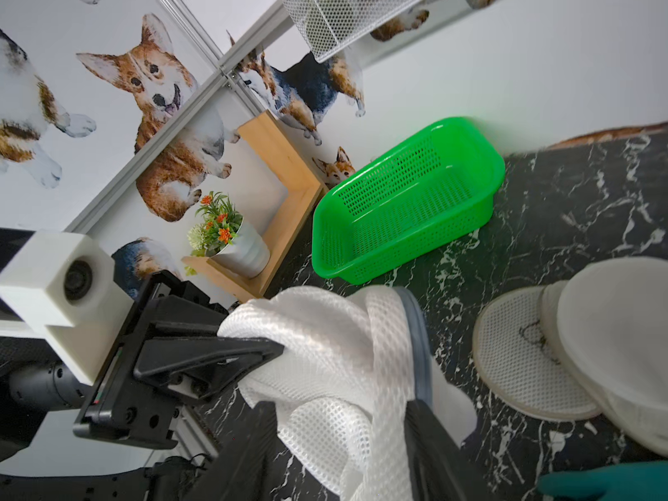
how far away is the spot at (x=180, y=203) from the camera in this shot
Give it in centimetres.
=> 72.1 centimetres.
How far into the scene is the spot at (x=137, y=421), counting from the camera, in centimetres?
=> Maybe 17.3 centimetres.
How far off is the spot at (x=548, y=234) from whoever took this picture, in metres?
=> 0.428 metres, roughly.
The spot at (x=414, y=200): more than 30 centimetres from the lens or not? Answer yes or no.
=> Yes.
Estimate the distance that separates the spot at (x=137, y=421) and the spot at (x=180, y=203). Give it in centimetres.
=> approx 64.4 centimetres
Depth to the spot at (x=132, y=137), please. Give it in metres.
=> Around 0.652 metres.
